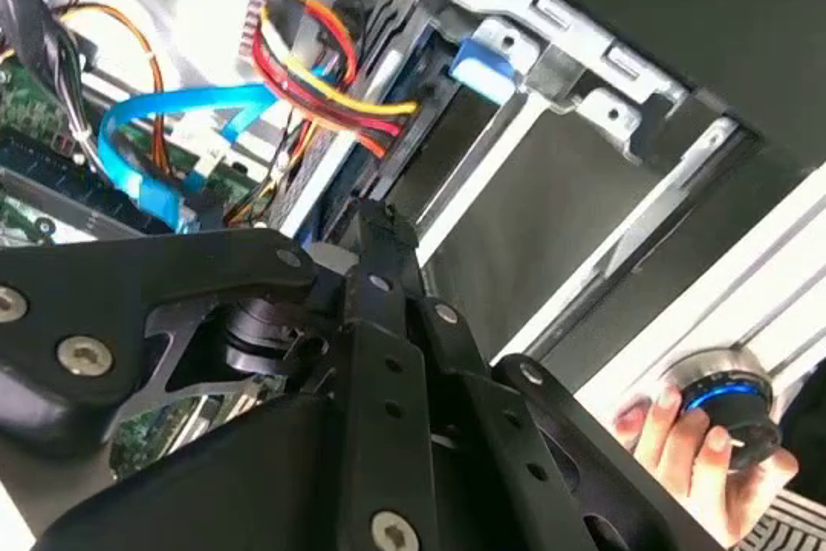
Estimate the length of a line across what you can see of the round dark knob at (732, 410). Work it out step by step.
Real span: about 7.6 cm
Edges: (700, 351), (760, 461)
Span in the image = sqrt((760 - 700)^2 + (461 - 351)^2) = 125 px
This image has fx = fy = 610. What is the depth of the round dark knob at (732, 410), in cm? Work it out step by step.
Depth = focal length * real span / span in the image = 610 * 7.6 / 125 = 37.1 cm
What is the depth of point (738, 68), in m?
0.141
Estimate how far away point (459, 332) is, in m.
0.124
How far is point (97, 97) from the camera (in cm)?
31.2
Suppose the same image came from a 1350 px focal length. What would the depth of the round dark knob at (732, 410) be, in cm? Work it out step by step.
Depth = focal length * real span / span in the image = 1350 * 7.6 / 125 = 82.1 cm
